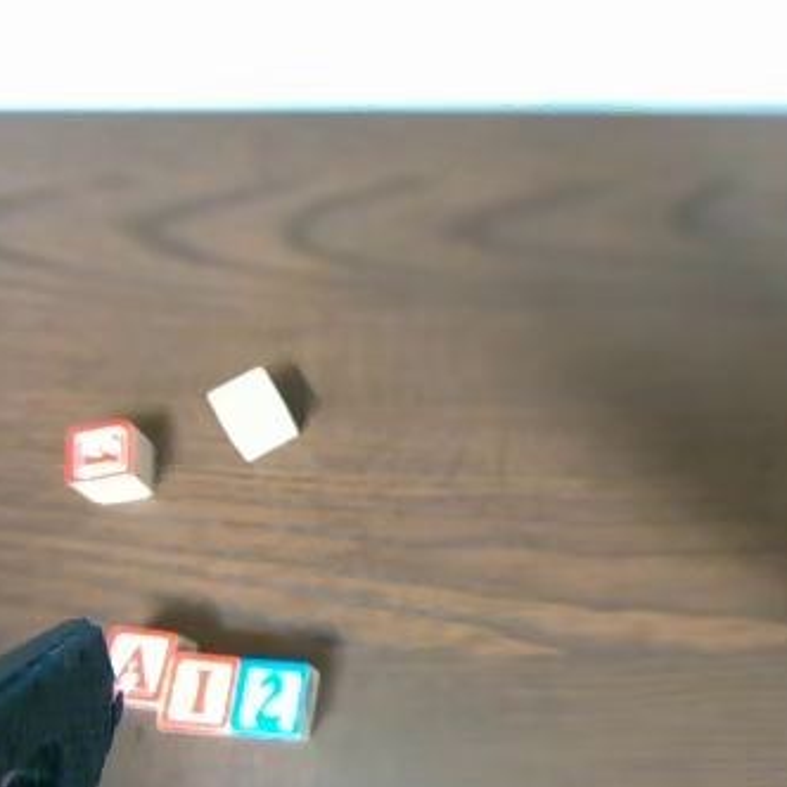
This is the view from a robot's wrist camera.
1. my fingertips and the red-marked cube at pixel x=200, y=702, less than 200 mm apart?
Nope.
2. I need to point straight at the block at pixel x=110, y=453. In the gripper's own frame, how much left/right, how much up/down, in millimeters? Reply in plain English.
To center the block at pixel x=110, y=453 on the tool axis, the gripper moves 178 mm left and 110 mm down.
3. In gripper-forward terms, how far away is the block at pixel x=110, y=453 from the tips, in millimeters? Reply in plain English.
Measured along the approach axis, the fingertips are short of the block at pixel x=110, y=453 by 254 mm.
